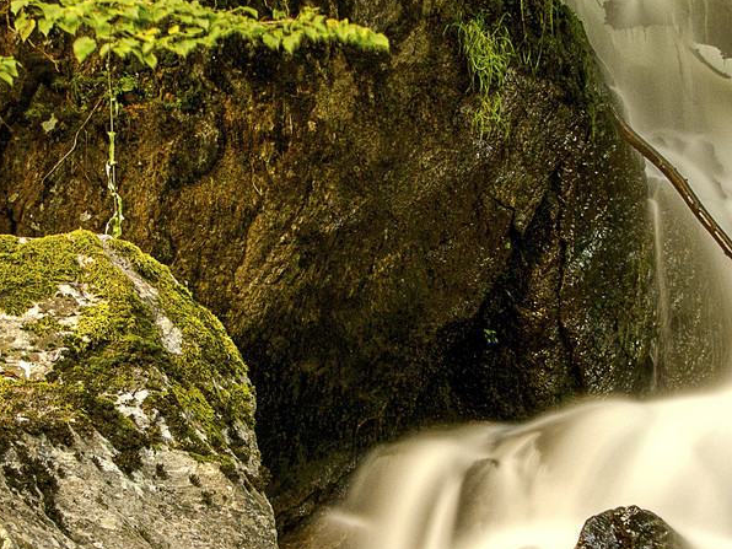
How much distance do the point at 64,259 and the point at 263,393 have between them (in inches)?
134

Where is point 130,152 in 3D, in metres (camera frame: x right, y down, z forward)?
(-1.21, -0.62, 6.69)

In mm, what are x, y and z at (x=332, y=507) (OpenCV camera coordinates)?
(-202, 1378, 7639)

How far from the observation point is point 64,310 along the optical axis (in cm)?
388

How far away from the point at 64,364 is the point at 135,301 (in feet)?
1.34

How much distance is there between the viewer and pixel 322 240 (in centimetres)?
718

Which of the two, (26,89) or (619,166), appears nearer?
(26,89)

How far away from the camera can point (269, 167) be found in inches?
275

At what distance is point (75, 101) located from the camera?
6.59m

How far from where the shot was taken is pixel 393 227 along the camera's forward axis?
7404mm

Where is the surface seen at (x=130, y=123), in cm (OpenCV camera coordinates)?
(-120, -77, 666)

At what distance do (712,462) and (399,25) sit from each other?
3003mm

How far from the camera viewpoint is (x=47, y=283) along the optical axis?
395 centimetres

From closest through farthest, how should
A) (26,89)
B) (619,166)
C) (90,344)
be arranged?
(90,344), (26,89), (619,166)

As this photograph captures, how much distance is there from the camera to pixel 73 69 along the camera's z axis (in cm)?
657

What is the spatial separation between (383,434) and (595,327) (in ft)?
4.74

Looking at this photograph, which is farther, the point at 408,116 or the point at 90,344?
the point at 408,116

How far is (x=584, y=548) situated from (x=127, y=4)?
11.3 feet

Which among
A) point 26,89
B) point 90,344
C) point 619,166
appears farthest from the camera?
point 619,166

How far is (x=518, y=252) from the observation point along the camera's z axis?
26.0ft

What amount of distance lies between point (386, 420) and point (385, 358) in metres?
0.44

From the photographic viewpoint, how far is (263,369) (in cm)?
732
